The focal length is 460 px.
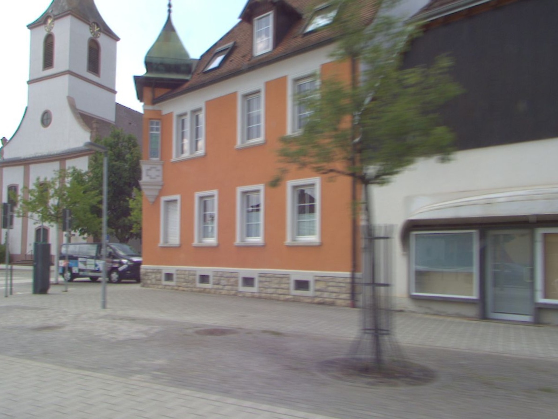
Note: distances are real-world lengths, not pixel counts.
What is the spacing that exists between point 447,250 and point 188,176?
1020 cm

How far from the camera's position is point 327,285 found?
13901 millimetres

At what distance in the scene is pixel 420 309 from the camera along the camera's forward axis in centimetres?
1217

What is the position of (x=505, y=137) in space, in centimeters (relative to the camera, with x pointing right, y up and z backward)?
(519, 156, -1145)

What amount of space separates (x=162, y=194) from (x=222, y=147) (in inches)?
147

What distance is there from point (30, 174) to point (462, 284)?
4977 centimetres

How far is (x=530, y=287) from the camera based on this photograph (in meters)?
11.2

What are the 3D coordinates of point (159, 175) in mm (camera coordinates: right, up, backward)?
(-5039, 1385, -19131)

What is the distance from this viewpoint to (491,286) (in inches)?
457

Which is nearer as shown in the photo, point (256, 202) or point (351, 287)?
point (351, 287)

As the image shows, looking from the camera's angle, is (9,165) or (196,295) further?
(9,165)

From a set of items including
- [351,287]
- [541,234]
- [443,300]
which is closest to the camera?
[541,234]

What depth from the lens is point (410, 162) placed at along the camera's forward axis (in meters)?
6.34

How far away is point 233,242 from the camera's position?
53.8ft

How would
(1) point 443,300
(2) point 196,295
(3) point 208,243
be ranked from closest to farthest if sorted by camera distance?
(1) point 443,300 → (2) point 196,295 → (3) point 208,243

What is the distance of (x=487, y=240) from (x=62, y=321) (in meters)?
9.98

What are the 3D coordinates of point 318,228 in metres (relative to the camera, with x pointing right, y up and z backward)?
(1.18, -0.55, -14.28)

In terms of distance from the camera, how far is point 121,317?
10043 mm

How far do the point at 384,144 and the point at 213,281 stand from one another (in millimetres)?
11768

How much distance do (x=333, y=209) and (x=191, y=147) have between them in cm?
700

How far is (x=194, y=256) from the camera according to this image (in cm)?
1760

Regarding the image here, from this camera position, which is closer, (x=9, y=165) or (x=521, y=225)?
(x=521, y=225)

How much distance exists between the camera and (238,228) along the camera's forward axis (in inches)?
641
